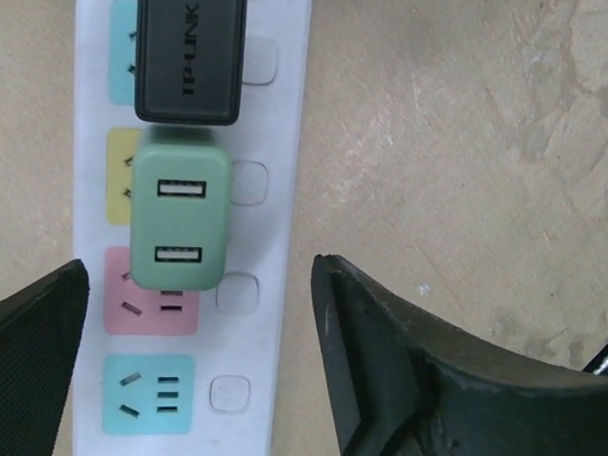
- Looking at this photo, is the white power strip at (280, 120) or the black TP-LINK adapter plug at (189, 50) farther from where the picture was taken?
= white power strip
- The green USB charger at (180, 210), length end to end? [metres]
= 0.041
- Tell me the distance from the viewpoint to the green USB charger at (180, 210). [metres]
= 0.129
